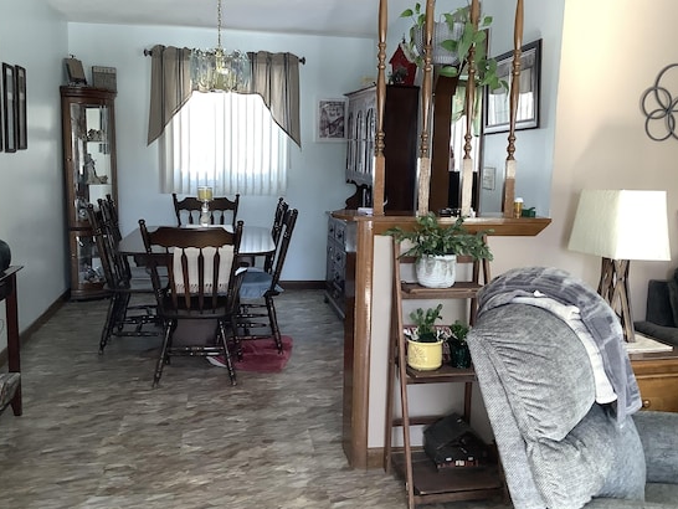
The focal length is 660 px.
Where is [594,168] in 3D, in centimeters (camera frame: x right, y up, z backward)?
(118, 40, -304)

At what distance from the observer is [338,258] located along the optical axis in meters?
5.50

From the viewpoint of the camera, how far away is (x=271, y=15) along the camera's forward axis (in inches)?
212

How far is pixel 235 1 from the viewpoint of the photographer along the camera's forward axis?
4.95 metres

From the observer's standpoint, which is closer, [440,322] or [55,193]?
[440,322]

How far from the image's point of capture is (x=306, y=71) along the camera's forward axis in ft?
20.4

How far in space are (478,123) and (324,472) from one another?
7.13 ft

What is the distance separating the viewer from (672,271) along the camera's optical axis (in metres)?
3.17

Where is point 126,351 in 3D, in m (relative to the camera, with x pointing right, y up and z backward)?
(-1.40, -0.64, -4.37)

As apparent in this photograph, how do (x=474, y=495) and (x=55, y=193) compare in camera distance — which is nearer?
(x=474, y=495)

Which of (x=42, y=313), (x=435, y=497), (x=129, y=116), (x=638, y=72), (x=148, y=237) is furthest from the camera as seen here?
(x=129, y=116)

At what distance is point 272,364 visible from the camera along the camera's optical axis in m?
4.16

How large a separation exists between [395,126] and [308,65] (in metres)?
2.03

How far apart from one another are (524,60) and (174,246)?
206cm

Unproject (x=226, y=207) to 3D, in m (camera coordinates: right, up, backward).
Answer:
(-0.97, 0.40, -5.71)

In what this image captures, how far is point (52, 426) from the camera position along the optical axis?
3.19 m

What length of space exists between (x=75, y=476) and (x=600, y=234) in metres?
2.32

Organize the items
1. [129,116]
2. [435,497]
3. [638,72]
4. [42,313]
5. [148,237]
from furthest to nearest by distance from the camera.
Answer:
[129,116]
[42,313]
[148,237]
[638,72]
[435,497]

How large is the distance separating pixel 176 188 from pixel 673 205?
435 cm

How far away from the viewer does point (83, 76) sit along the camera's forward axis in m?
5.71

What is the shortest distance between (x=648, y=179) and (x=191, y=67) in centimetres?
421

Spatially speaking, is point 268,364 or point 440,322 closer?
point 440,322

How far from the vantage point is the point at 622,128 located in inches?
120
